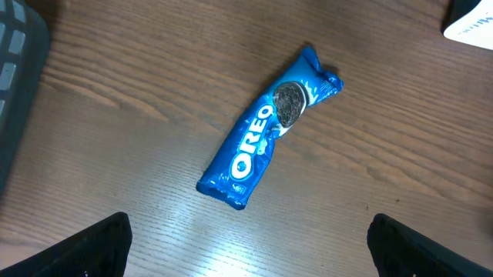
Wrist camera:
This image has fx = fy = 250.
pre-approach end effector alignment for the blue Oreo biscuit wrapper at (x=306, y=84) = right: 6.1 cm / up: 0.9 cm
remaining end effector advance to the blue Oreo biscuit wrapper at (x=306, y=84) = 18.9 cm
